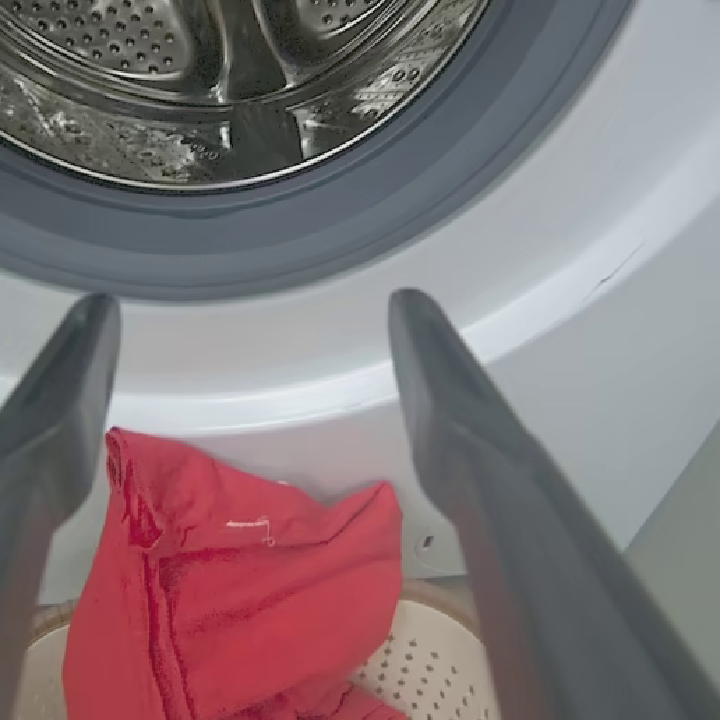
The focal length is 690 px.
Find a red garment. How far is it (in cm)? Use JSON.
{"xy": [244, 585], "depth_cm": 36.7}
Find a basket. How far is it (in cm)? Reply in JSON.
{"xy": [423, 671], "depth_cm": 42.0}
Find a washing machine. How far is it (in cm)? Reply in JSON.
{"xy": [250, 55], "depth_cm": 65.1}
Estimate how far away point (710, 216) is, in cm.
29.8
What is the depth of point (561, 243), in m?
0.330
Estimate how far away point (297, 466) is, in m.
0.403
